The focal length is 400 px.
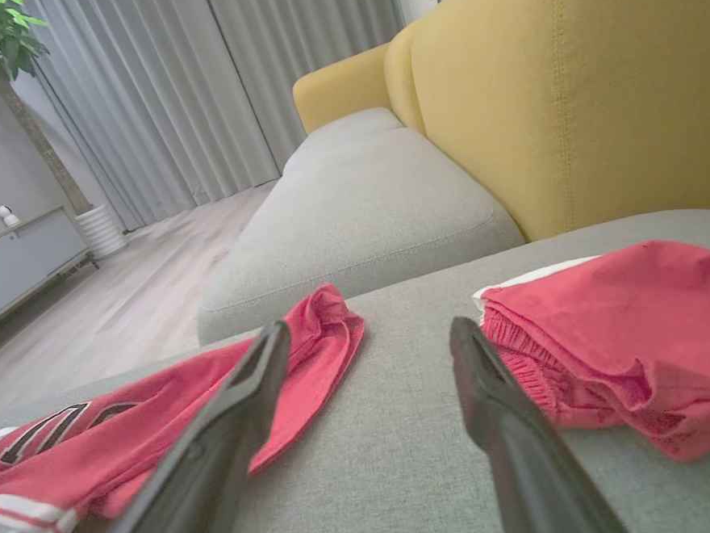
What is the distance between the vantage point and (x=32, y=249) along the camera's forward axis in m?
2.476

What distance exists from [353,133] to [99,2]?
291.8 centimetres

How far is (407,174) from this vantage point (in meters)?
0.871

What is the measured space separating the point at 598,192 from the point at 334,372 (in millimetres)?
420

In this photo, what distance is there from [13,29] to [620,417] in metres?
3.977

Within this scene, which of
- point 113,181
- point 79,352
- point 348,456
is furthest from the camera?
point 113,181

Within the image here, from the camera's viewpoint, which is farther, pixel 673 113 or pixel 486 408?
pixel 673 113

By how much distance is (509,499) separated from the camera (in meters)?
0.066

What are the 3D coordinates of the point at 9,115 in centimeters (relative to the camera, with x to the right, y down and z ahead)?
(-261.6, -113.9, 305.6)

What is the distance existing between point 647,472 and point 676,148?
1.493 feet

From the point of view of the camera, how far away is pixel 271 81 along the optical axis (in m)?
3.582

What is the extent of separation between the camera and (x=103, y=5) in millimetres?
3304

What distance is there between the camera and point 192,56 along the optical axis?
3492 millimetres

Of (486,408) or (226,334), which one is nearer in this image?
(486,408)

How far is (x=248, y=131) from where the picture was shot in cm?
373.1

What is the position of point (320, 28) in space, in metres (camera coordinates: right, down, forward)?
(-0.284, -1.963, 3.435)

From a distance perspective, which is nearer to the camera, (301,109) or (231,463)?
(231,463)

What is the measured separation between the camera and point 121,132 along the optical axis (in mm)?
3710

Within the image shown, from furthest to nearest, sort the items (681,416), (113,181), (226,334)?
(113,181), (226,334), (681,416)

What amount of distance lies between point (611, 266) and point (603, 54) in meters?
0.329

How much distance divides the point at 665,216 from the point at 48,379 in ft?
6.329

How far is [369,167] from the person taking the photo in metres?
1.025

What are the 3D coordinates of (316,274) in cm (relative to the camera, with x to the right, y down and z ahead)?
(-6.1, 1.4, 62.9)
